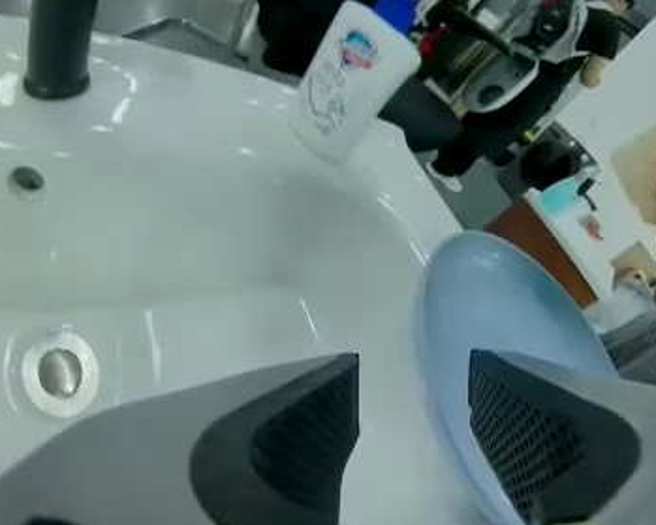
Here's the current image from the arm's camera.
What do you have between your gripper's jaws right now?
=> The edge of a light blue plate, not clearly gripped
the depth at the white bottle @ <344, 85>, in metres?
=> Roughly 0.19 meters.
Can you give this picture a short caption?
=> Gripper reaching for a blue plate by a sink
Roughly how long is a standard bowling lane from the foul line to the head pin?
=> It's about 18 metres, or 60 feet, long.
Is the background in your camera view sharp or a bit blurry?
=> A bit blurry
